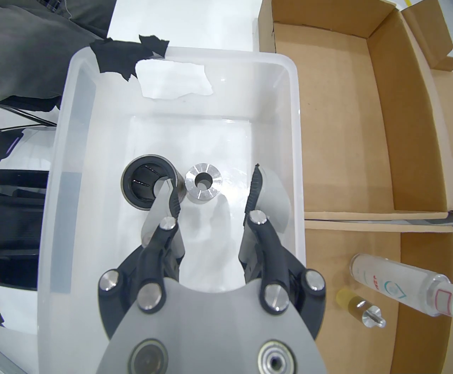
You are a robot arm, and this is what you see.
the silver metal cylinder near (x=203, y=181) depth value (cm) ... 18.5
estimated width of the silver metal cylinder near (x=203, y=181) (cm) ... 3.8
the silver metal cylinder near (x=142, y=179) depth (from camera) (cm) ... 17.6
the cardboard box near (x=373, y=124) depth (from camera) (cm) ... 24.9
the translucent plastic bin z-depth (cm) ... 23.2
